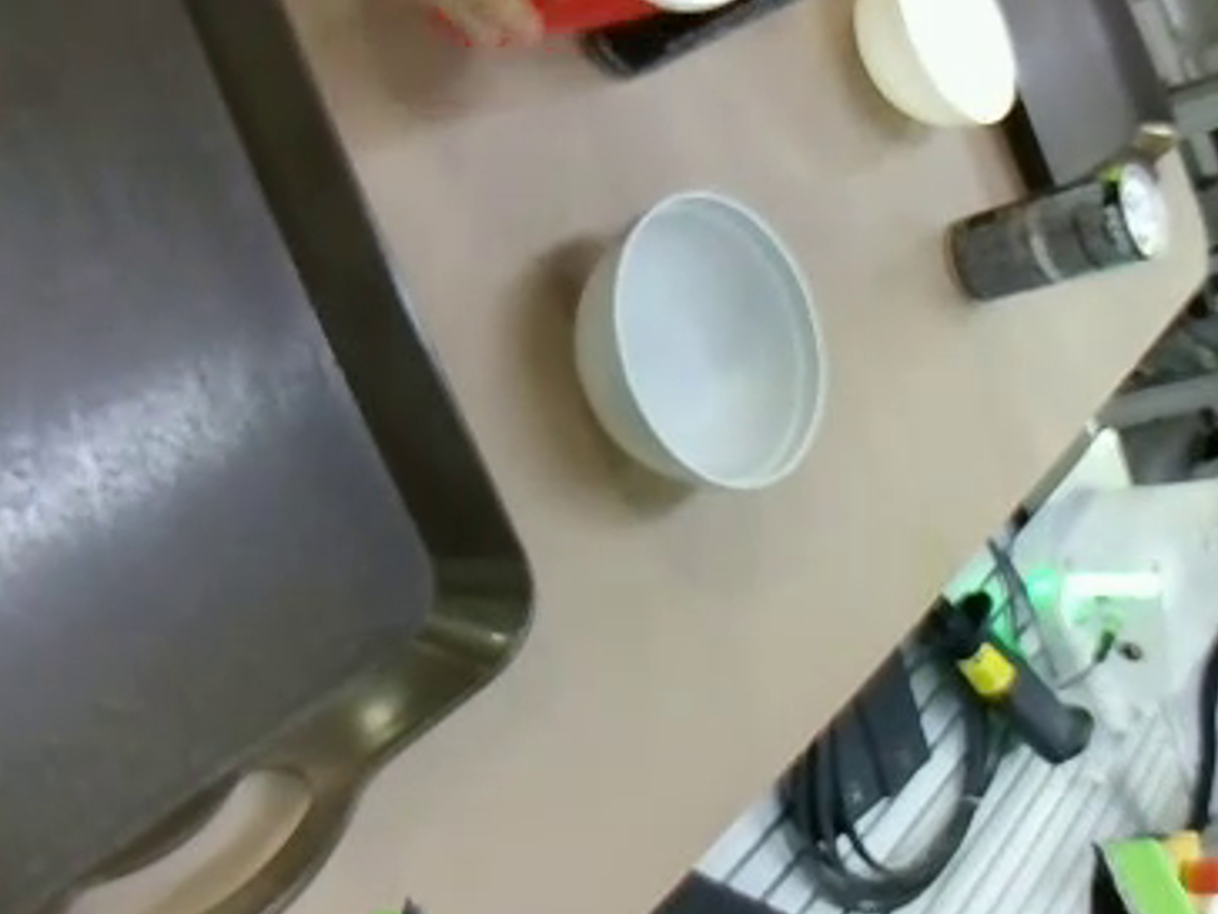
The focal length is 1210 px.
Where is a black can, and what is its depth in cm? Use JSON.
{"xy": [1045, 239], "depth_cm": 60.7}
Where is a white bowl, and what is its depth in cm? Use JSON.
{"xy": [694, 339], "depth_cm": 48.2}
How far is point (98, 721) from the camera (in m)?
0.314
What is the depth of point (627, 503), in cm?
48.5
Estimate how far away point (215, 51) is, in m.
0.361
